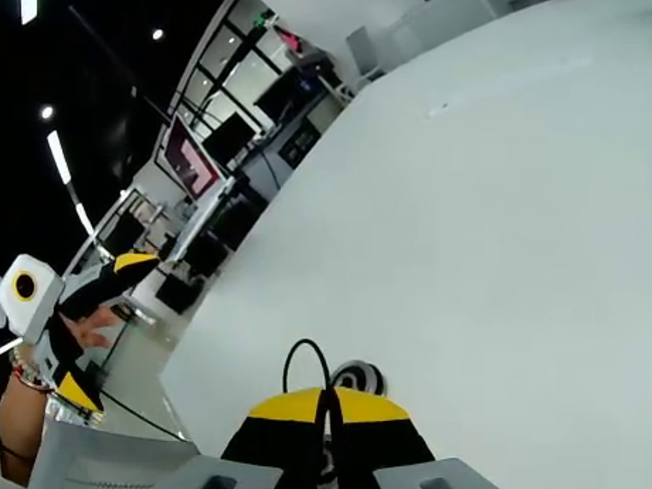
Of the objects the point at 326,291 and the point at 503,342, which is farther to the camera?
the point at 326,291

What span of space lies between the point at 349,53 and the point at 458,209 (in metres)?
2.413

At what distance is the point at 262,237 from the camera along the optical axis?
606 mm

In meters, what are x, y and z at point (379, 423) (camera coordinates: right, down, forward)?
(0.015, 0.052, 0.075)

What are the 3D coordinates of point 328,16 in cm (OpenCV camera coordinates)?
(1.2, -185.7, 192.4)

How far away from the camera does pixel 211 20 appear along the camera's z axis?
274.6cm

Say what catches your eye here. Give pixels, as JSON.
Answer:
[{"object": "ring", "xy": [305, 374]}]

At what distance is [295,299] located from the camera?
0.351 metres

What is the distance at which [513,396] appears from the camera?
123mm

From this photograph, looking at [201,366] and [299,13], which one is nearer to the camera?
[201,366]

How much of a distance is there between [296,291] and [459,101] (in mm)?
384

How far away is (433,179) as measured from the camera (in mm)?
320

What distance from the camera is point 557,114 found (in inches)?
8.96

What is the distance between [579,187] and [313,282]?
0.290m

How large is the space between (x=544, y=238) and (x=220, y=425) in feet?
1.168

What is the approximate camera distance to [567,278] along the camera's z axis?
14.0 centimetres

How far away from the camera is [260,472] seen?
50 mm
